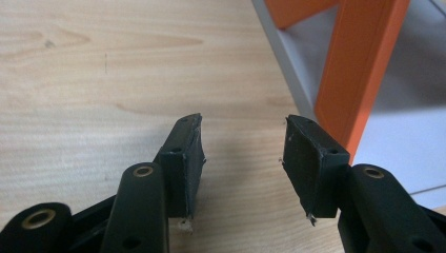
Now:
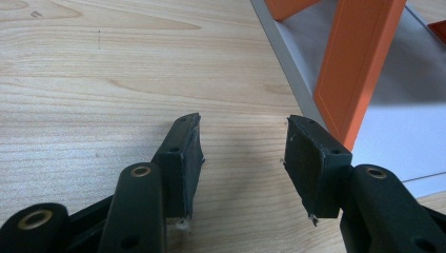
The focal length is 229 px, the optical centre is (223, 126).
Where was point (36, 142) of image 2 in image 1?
[53, 169]
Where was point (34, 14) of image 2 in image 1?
[47, 43]
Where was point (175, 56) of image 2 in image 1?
[177, 74]
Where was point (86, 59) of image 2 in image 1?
[95, 85]
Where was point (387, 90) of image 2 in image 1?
[397, 94]
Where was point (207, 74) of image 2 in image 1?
[209, 90]
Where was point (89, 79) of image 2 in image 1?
[98, 104]
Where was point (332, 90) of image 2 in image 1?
[332, 105]
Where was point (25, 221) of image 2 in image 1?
on the gripper
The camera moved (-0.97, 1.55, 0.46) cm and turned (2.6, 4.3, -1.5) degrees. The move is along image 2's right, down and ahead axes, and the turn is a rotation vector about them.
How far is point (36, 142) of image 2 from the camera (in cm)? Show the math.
In image 1: (53, 169)
Lens distortion: small
Without the rotation = (53, 169) rotated by (-2.6, -4.3, 1.5) degrees = (22, 178)
Parallax in y = 178 - 142 = 36 px
Pixels from centre = 178 - 126 = 52 px
Depth = (focal length * move down - pixels from centre * move ahead) / parallax = (229 * 1.55 - 52 * 0.46) / 36 = (354.95 - 23.92) / 36 = 331.03 / 36 = 9.2 cm
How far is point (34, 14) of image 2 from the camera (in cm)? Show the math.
In image 1: (47, 43)
Lens distortion: small
Without the rotation = (47, 43) rotated by (-2.6, -4.3, 1.5) degrees = (23, 45)
Parallax in y = 45 - 14 = 31 px
Pixels from centre = 45 - 126 = -81 px
Depth = (focal length * move down - pixels from centre * move ahead) / parallax = (229 * 1.55 - (-81) * 0.46) / 31 = (354.95 - (-37.26)) / 31 = 392.21 / 31 = 12.7 cm
